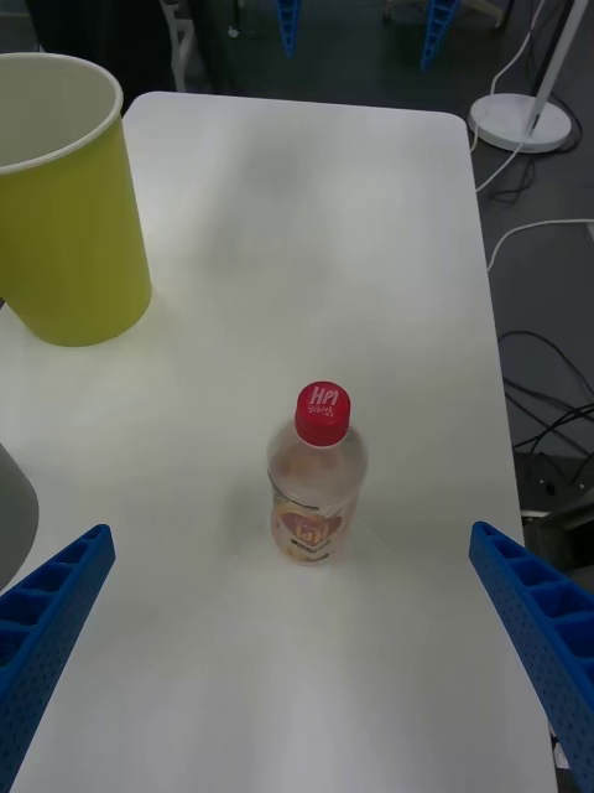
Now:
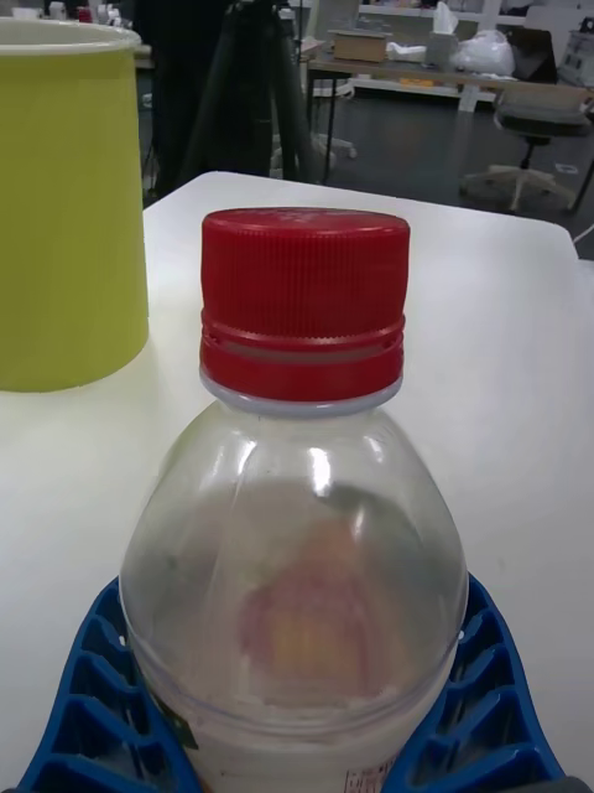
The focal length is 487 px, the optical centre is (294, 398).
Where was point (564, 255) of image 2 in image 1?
[459, 149]
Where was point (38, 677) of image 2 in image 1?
[170, 502]
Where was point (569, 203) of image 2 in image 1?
[497, 22]
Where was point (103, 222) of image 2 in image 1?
[121, 227]
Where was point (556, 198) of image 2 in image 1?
[483, 17]
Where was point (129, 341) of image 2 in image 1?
[143, 296]
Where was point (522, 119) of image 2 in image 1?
out of view
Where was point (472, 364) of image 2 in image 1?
[385, 272]
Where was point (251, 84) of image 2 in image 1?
out of view
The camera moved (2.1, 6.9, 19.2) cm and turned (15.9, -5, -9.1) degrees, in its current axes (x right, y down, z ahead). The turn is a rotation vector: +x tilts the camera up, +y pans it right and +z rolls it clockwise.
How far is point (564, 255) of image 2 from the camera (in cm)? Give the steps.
In image 1: (459, 149)
Lens distortion: small
Without the rotation = (459, 149) rotated by (-15.9, 5, 9.1) degrees = (516, 326)
Disparity in y = 326 − 255 = 71 px
Pixels from centre = 326 − 398 = -72 px
Depth = (focal length × move down − pixels from centre × move ahead) / disparity = (487 × 6.9 − (-72) × 19.2) / 71 = (3360.3 − (-1382.4)) / 71 = 4742.7 / 71 = 66.8 cm
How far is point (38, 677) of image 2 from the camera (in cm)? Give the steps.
In image 1: (170, 502)
Lens distortion: small
Without the rotation = (170, 502) rotated by (-15.9, 5, 9.1) degrees = (177, 632)
Disparity in x = 177 − 38 = 139 px
Pixels from centre = 177 − 294 = -117 px
Depth = (focal length × move right − pixels from centre × move ahead) / disparity = (487 × 2.1 − (-117) × 19.2) / 139 = (1022.7 − (-2246.4)) / 139 = 3269.1 / 139 = 23.5 cm
